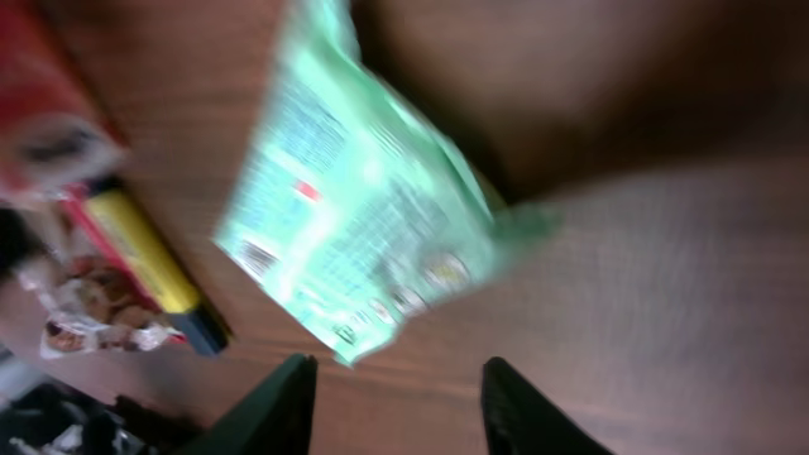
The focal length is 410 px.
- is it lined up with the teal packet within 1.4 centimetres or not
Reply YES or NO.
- NO
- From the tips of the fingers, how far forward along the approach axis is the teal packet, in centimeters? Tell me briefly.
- Approx. 3.0 centimetres.
